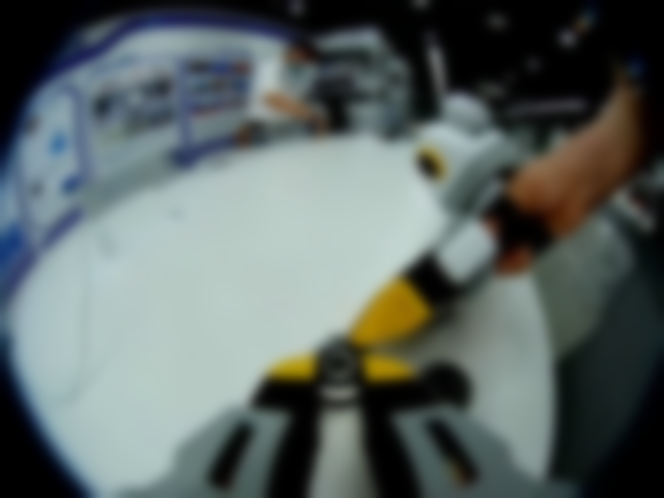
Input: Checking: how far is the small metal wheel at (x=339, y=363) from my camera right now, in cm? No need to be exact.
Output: 12 cm
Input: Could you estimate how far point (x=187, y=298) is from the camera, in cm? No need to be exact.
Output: 18 cm
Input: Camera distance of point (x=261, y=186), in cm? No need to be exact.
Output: 45 cm
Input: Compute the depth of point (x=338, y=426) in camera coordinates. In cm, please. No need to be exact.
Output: 10 cm
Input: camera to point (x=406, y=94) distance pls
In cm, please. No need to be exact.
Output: 302 cm
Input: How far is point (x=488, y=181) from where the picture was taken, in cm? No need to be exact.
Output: 11 cm
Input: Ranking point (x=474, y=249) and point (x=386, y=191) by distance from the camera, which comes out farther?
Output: Point (x=386, y=191)
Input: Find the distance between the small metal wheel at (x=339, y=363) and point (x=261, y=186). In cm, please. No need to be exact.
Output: 43 cm
